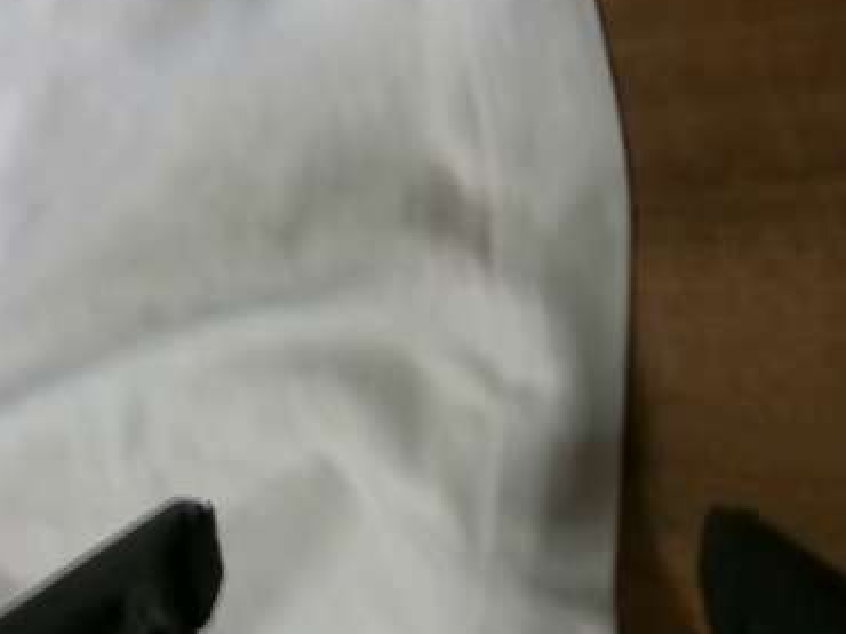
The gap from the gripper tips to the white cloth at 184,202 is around 11.4 cm.
